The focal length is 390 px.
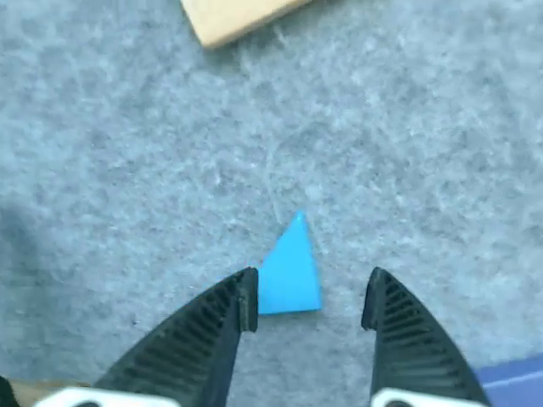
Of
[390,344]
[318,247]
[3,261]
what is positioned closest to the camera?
[390,344]

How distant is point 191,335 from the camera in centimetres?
9.4

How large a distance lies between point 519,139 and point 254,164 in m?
0.08

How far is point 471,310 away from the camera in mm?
132

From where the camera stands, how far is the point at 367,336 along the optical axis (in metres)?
0.14

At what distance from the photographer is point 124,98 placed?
135 mm

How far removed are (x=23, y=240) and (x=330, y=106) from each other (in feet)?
0.43

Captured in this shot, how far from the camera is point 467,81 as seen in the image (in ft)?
0.38

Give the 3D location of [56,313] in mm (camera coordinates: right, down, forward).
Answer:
(-89, 46, 166)

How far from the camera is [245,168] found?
134 millimetres

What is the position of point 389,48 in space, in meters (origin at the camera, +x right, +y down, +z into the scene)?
(0.035, -0.046, 0.116)

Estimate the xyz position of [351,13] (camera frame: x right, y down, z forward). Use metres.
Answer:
(0.023, -0.056, 0.115)

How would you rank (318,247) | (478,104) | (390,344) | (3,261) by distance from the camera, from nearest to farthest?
(390,344) < (478,104) < (318,247) < (3,261)

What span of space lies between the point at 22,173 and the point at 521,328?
0.612 ft

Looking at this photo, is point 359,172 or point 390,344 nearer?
point 390,344

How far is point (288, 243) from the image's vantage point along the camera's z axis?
0.433 feet

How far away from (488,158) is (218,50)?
9.0 cm

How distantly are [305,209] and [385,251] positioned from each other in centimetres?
3.1

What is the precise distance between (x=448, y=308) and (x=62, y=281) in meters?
0.15

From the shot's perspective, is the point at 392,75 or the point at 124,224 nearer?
the point at 392,75

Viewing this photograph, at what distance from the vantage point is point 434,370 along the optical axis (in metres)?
0.08

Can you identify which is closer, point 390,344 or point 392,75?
point 390,344

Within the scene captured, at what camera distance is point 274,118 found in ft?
0.42
